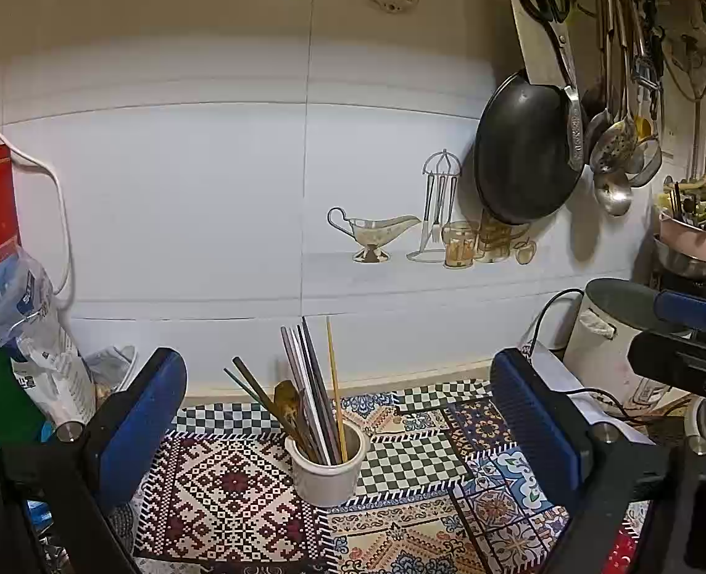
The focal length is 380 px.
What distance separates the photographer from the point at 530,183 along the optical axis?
0.482 metres

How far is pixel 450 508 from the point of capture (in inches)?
17.22

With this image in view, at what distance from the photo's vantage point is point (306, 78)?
0.416 meters

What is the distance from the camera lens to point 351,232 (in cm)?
52.0

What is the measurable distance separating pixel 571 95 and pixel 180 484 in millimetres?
751

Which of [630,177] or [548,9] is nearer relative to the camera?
[548,9]

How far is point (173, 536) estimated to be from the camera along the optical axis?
353mm

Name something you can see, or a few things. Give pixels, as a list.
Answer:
- white utensil cup (329, 462)

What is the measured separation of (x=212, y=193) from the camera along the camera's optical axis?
0.448 metres

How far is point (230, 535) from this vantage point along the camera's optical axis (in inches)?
14.76

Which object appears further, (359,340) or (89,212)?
(359,340)

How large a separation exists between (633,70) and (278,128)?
1.844ft

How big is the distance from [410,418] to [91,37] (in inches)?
29.04

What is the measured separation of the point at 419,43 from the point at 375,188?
8.38 inches

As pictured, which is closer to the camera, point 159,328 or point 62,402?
point 62,402

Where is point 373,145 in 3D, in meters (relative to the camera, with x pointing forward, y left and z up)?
(0.474, -0.027, 0.185)

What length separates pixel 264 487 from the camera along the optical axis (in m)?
0.453

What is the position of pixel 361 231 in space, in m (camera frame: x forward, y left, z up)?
(0.523, -0.013, 0.076)
